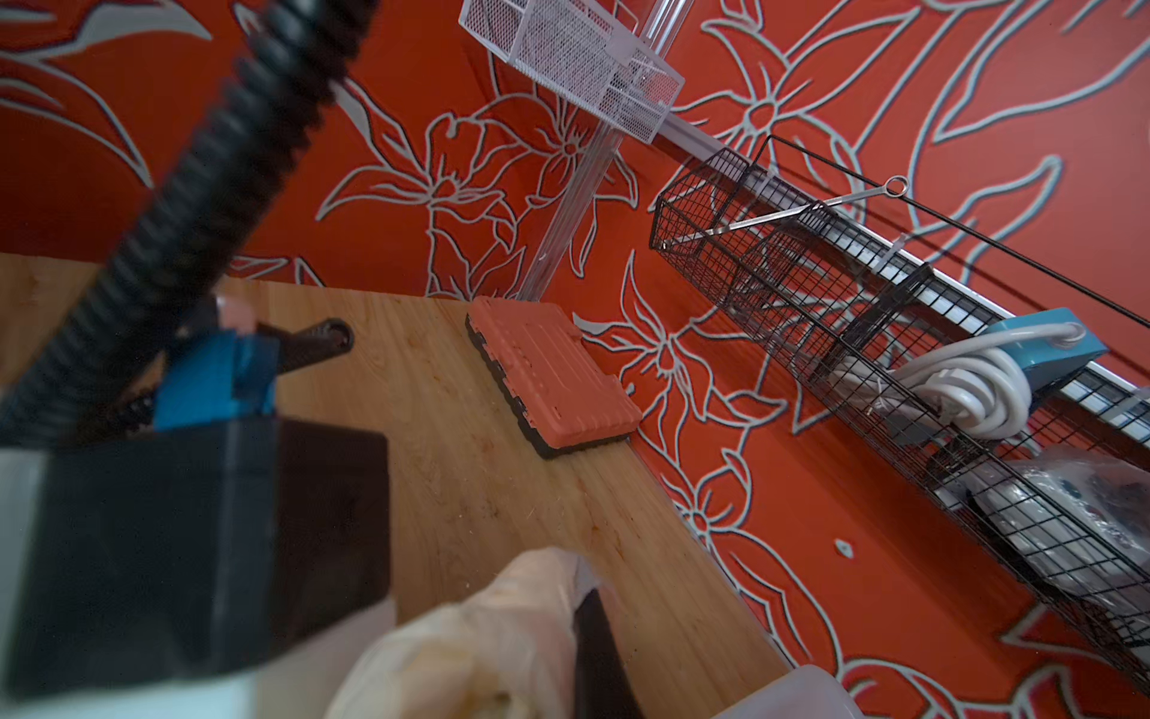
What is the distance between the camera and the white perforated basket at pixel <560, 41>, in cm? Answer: 42.9 cm
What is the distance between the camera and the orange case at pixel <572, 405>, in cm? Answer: 54.8 cm
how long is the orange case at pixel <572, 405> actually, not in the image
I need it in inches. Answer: 10.6 in
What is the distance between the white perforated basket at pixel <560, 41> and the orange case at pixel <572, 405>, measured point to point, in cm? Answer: 39.7 cm
